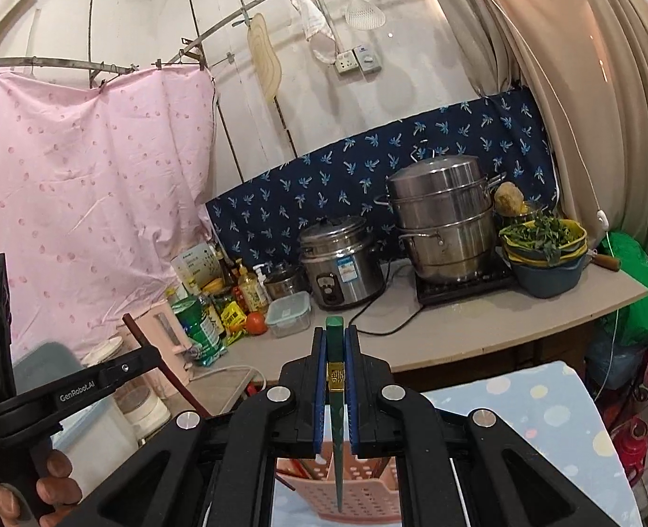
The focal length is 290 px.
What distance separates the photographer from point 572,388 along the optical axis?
1.100 ft

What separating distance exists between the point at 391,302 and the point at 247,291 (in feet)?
1.81

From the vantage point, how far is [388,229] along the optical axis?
1.10 m

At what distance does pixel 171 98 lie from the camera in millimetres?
974

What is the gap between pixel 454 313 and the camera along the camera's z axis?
683 mm

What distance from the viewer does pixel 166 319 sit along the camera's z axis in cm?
70.9

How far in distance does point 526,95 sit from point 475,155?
333 millimetres

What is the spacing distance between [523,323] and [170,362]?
0.89 m

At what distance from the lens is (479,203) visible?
65.4 cm

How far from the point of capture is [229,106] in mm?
1173

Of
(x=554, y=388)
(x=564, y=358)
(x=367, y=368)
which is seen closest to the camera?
(x=367, y=368)

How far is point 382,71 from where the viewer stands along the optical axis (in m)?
0.98

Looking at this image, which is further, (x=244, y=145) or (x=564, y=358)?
(x=244, y=145)

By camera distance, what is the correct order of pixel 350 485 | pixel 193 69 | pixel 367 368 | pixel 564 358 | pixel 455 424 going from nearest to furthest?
pixel 455 424 → pixel 367 368 → pixel 350 485 → pixel 564 358 → pixel 193 69

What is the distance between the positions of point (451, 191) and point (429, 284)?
10.80 inches

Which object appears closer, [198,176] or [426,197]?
[426,197]

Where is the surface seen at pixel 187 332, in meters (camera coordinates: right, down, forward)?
(-0.421, 0.210, 0.816)

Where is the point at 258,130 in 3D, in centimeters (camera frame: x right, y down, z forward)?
(-29.4, -58.9, 118.6)

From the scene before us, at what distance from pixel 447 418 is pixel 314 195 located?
109.2 cm

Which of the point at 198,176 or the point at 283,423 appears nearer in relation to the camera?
the point at 283,423

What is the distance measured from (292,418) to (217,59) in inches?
60.33

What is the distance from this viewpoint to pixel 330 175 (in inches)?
42.08

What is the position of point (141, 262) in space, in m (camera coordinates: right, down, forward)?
(-0.643, -0.003, 0.886)
